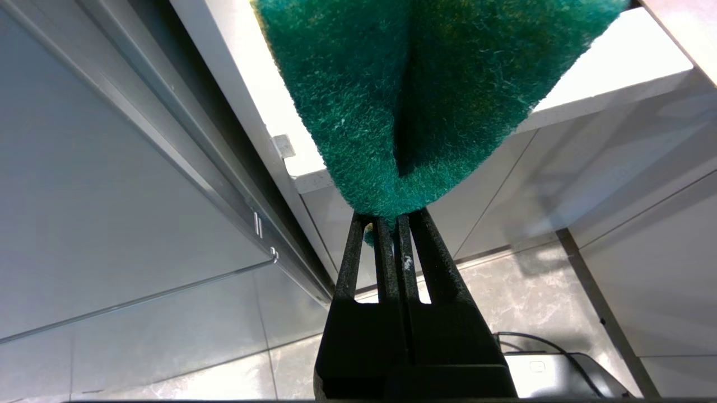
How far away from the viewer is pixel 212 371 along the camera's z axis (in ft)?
3.516

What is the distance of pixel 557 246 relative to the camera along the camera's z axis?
114.8 centimetres

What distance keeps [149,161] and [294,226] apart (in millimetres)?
334

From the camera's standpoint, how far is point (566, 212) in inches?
35.42

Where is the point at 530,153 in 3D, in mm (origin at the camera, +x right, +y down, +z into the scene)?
(262, -82, 559)

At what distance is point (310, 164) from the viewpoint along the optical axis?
0.388 m

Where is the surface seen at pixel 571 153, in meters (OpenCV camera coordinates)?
(0.353, -0.088, 0.605)

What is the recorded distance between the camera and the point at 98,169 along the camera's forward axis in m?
0.212

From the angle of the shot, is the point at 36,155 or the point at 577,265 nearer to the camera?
the point at 36,155

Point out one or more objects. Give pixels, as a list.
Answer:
- fuzzy green scouring sponge (426,95)

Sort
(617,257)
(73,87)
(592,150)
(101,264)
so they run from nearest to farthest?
1. (73,87)
2. (101,264)
3. (592,150)
4. (617,257)

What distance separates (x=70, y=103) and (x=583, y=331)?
1208 mm

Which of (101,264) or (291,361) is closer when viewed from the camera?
(101,264)

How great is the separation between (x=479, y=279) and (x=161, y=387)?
1.003 m

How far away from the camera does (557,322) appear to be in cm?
103.2

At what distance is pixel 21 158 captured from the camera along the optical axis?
0.624ft

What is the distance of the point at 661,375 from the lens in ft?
2.921

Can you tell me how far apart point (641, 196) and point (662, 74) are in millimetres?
468
